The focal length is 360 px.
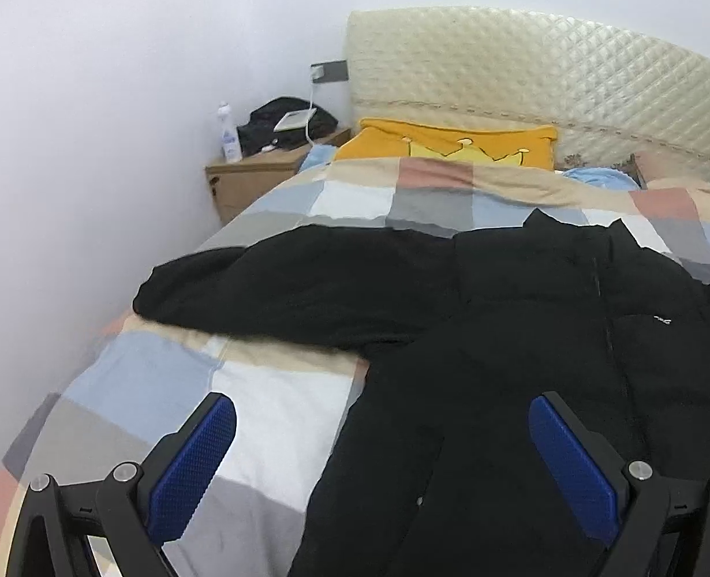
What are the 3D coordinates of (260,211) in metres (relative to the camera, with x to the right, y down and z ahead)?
(-0.226, -0.181, 0.805)

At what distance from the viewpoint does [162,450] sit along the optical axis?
7.7cm

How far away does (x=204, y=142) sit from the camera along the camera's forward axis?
1.148 m

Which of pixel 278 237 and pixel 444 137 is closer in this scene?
pixel 278 237

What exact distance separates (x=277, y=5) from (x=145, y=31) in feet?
1.908

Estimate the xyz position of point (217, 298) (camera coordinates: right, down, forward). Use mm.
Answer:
(-202, 14, 492)

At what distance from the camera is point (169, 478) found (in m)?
0.069

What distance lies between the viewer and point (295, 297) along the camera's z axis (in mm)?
464

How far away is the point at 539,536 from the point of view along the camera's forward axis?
19.2 centimetres

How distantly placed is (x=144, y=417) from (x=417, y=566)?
0.365 metres

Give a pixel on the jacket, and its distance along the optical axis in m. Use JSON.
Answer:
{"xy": [533, 351], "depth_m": 0.355}

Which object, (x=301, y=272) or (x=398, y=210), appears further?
(x=398, y=210)

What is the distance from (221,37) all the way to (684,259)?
1604 mm

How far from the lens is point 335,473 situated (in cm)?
25.2

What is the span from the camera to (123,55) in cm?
72.1

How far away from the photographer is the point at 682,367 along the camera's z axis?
28.1 centimetres

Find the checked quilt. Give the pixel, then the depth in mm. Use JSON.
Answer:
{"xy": [273, 397], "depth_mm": 393}

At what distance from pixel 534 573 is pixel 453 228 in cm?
59.9

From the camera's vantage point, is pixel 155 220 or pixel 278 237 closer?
pixel 278 237
